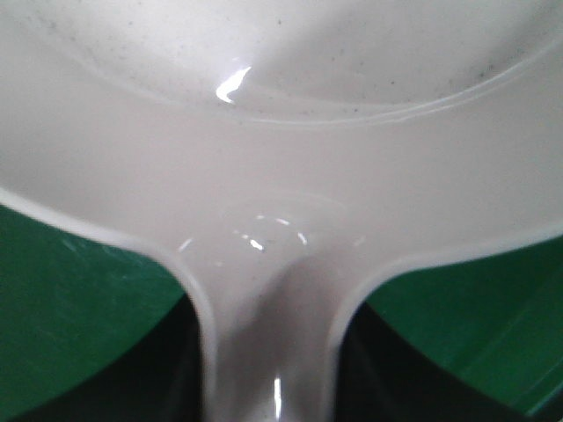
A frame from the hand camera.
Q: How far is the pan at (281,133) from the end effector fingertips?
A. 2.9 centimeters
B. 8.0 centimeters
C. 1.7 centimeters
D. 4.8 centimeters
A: D. 4.8 centimeters
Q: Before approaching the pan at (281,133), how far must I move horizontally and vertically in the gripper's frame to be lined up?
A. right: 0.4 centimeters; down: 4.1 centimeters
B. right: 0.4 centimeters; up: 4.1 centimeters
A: B. right: 0.4 centimeters; up: 4.1 centimeters
